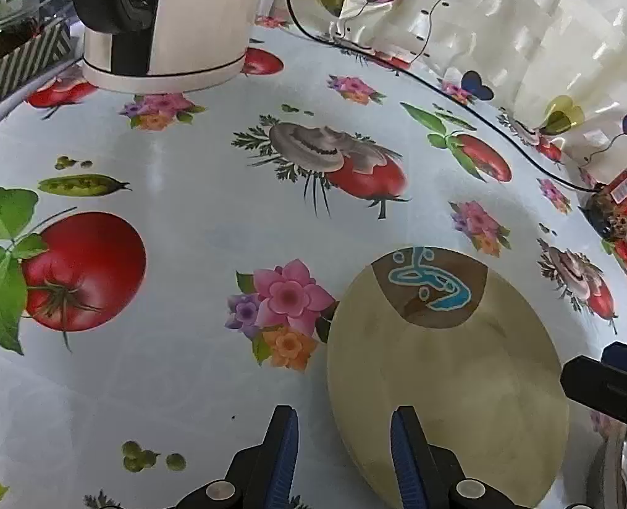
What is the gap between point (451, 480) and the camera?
0.072 m

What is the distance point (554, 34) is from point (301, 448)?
0.476 m

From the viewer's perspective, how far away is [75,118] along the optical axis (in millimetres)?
213

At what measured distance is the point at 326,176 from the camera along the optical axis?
0.784ft

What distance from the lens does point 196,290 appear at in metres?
0.167

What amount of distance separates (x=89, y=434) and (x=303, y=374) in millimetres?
95

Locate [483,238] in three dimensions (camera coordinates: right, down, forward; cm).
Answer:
(12.1, -1.5, 25.6)

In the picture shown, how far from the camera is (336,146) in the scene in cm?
26.4

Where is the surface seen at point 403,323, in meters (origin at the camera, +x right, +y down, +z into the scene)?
(0.043, 0.032, 0.175)

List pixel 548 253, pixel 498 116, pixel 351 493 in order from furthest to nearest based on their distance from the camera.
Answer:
pixel 498 116 → pixel 548 253 → pixel 351 493

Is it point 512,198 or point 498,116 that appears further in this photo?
point 498,116

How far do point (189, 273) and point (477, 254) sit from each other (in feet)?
0.603

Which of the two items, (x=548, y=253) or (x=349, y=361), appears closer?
(x=349, y=361)

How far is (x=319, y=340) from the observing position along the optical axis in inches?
6.68

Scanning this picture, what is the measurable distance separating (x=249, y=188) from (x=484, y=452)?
0.615 feet

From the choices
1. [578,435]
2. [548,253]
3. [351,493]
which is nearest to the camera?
[351,493]

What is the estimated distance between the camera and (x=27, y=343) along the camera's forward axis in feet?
0.417

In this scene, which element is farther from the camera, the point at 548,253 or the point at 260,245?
the point at 548,253

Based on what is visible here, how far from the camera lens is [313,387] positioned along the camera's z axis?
0.509 ft

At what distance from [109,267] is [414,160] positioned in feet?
0.752

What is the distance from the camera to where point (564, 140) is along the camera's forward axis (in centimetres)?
42.9

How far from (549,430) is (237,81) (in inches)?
12.87

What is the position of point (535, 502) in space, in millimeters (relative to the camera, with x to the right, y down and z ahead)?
(107, 115, 130)
